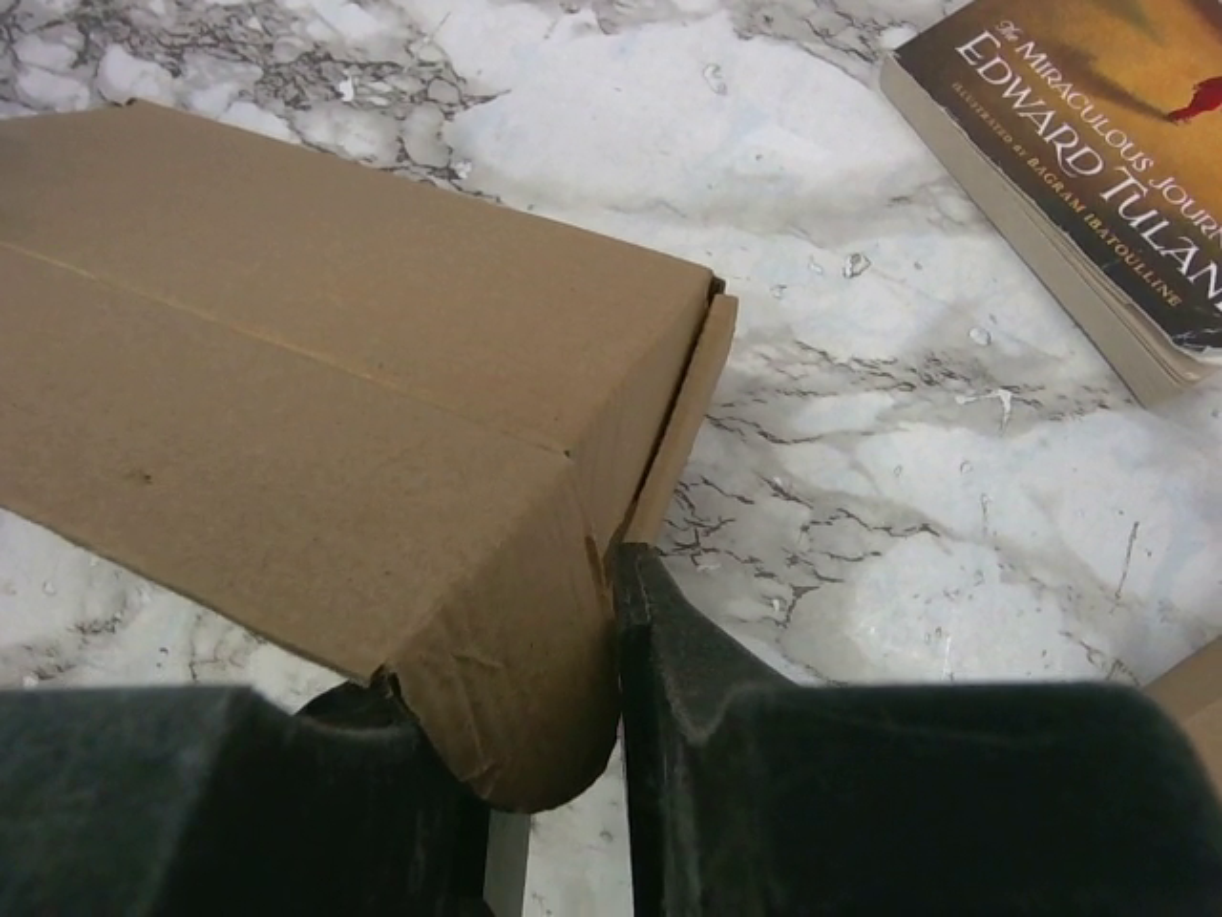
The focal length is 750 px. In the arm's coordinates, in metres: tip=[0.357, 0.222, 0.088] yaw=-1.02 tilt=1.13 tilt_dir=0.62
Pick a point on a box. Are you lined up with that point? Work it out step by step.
Box: at (363, 405)
Going straight down, the gripper lands at: (580, 554)
Error right in the picture ≈ -0.026 m
Error up in the picture ≈ 0.017 m
Picture right, in the arm's axes = (cos(yaw), sin(yaw)) = (cos(-1.02), sin(-1.02)) = (0.523, -0.852)
Picture up, in the arm's axes = (-sin(yaw), cos(yaw)) = (0.852, 0.523)
Move = error right × picture right + error up × picture up = -0.026 × (0.523, -0.852) + 0.017 × (0.852, 0.523) = (0.001, 0.031) m
Goal = tip + move = (0.357, 0.222) + (0.001, 0.031) = (0.358, 0.253) m
Distance to move = √(0.001² + 0.031²) = 0.031 m
Lined up (within 0.02 m)? 0.031 ≥ 0.02, so no
